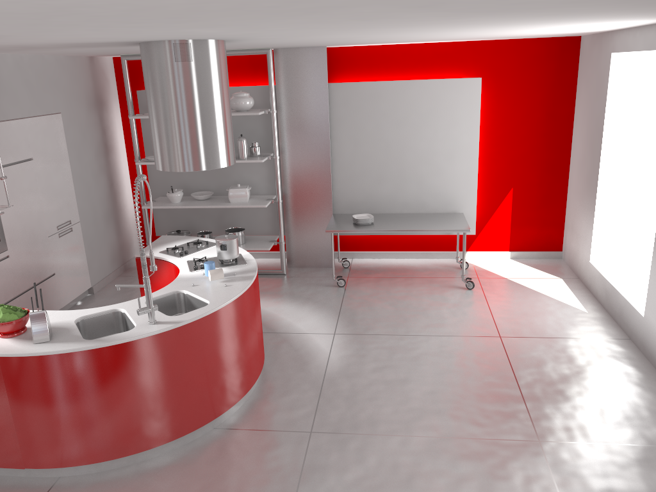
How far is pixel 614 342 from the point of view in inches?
194

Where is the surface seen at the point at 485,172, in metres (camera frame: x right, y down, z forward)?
(1.90, -0.89, 6.85)

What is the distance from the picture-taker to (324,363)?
188 inches

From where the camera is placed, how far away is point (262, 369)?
471cm

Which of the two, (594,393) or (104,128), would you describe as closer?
(594,393)

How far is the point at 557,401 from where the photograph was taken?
4.10m

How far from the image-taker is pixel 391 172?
6.69 m

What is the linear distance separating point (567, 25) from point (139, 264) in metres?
3.94

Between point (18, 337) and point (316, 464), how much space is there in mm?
1980

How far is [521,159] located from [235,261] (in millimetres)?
3897

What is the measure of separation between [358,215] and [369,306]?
1162mm

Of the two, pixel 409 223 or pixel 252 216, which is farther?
pixel 252 216

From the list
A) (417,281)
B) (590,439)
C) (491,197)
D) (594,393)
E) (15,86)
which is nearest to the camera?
(590,439)

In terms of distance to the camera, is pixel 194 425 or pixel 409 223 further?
pixel 409 223

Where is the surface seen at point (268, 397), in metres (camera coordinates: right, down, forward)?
(-0.45, 1.15, 4.31)

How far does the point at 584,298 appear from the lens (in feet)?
19.2

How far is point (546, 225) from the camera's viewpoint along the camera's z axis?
696cm

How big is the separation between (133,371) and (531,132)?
17.2ft

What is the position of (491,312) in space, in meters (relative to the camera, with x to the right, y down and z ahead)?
(1.61, 0.66, 5.62)

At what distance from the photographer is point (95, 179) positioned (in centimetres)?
656

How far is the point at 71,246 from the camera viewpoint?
6088 millimetres

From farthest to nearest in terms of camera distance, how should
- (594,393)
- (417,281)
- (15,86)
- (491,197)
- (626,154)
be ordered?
(491,197) → (417,281) → (626,154) → (15,86) → (594,393)

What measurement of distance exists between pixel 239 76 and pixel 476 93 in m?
2.79
